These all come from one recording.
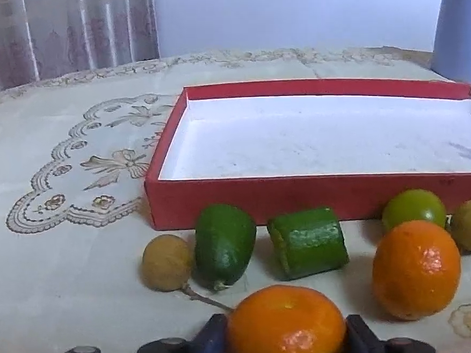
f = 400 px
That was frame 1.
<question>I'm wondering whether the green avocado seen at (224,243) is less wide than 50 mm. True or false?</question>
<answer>True</answer>
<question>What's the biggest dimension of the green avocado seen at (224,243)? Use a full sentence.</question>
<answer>Tip to tip, the green avocado seen at (224,243) measures about 42 mm.</answer>
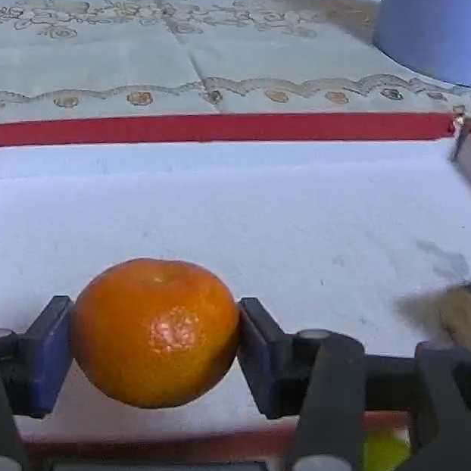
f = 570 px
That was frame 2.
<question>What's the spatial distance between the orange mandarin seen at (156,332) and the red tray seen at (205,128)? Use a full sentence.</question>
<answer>The distance from the orange mandarin seen at (156,332) to the red tray seen at (205,128) is 206 mm.</answer>
